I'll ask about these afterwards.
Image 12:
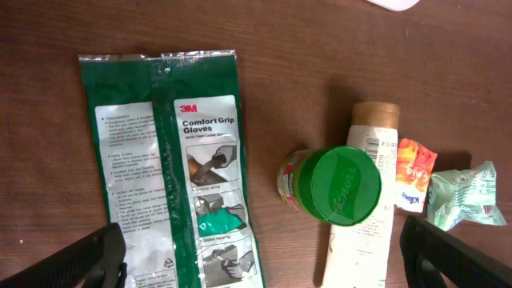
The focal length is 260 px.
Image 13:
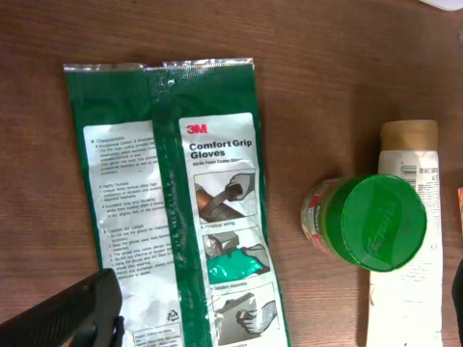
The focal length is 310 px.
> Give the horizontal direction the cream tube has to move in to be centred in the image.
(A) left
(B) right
A
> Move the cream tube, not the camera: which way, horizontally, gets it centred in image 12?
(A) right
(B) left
B
